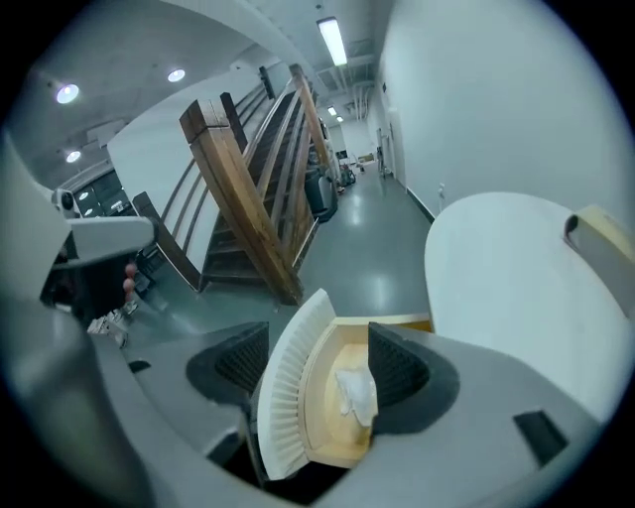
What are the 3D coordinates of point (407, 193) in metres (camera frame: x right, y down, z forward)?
(1.393, -0.911, 2.027)

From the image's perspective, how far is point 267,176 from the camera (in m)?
0.879

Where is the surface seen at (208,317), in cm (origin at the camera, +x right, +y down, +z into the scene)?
(-103.2, 62.2, 118.2)

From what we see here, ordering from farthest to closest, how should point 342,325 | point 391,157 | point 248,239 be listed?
point 391,157 > point 248,239 > point 342,325

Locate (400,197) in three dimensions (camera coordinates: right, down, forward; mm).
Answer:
(1231, -813, 1981)

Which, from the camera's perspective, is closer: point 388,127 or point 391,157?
point 388,127

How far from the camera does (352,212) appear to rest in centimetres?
199.4

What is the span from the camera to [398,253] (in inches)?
46.01

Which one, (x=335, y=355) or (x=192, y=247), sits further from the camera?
(x=192, y=247)

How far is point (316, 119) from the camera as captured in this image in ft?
5.736

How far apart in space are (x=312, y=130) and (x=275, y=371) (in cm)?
259.9

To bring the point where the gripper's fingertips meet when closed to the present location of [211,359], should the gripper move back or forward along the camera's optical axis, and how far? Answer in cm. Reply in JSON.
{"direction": "back", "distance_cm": 6.2}

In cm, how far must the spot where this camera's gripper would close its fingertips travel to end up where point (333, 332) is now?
16.9

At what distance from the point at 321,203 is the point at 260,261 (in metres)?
1.312

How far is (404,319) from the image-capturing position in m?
0.211

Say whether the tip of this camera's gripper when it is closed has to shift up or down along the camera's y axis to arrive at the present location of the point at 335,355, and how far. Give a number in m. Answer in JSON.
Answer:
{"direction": "down", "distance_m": 0.143}

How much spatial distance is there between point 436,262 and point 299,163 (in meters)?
1.753

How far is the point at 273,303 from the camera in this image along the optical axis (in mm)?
1133

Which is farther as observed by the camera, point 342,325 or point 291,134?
point 291,134

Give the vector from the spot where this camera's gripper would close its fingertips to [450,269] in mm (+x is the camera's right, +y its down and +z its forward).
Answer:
(136, -37, 9)

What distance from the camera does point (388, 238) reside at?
53.42 inches

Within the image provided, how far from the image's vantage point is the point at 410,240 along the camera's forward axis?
1.243 metres

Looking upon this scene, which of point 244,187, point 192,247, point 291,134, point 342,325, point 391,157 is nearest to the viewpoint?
point 342,325

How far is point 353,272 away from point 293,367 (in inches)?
41.04

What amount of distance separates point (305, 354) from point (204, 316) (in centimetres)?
155.9

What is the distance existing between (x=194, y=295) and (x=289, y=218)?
152.5cm

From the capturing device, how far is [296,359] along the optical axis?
7.31 inches
